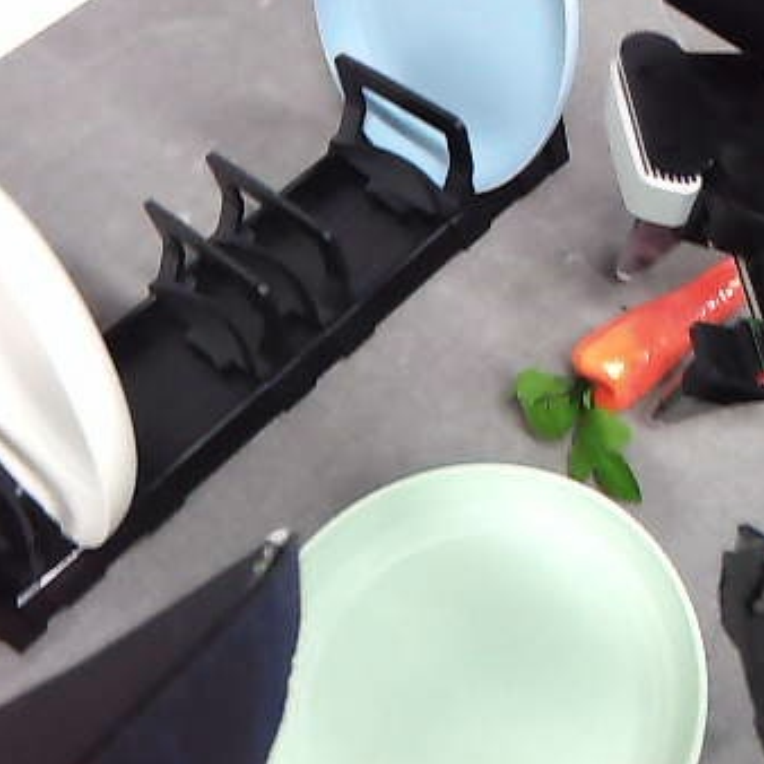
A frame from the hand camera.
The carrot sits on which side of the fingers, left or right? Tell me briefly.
Confirmed: right.
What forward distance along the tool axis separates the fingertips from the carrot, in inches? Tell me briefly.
14.2 inches in the pointing direction.
